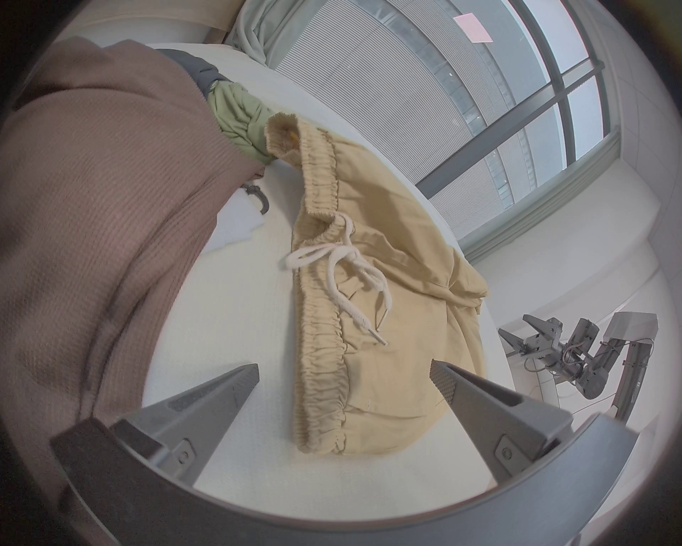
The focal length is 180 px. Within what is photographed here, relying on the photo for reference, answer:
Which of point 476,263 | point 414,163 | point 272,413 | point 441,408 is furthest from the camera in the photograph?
point 476,263

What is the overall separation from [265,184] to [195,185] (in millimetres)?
91

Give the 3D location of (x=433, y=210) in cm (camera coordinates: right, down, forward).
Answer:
(63.6, -43.5, 114.7)

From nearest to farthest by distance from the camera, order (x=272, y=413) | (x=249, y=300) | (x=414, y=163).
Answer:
(x=272, y=413)
(x=249, y=300)
(x=414, y=163)

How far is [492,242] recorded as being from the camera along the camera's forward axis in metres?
1.52

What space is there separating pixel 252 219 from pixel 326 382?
124 mm

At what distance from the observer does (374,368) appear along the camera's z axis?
12.8cm

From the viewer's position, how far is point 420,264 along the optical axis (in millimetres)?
209

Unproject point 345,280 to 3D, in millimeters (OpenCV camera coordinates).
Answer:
(4, 6, 152)

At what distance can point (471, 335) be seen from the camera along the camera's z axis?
0.987 feet

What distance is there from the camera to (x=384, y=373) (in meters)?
0.13

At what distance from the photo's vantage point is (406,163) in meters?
1.21

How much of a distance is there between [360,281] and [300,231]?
67mm

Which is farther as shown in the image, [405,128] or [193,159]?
[405,128]

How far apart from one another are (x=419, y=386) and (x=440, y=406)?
0.221ft

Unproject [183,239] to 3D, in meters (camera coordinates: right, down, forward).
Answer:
(-0.080, -0.017, 0.075)

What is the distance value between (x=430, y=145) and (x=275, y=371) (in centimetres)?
155.0

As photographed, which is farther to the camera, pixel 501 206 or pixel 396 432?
pixel 501 206

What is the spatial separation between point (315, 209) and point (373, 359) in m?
0.13

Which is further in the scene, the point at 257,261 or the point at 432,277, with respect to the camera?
the point at 432,277

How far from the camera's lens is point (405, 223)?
6.79 inches

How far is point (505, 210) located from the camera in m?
1.38

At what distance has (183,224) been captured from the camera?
0.243 ft
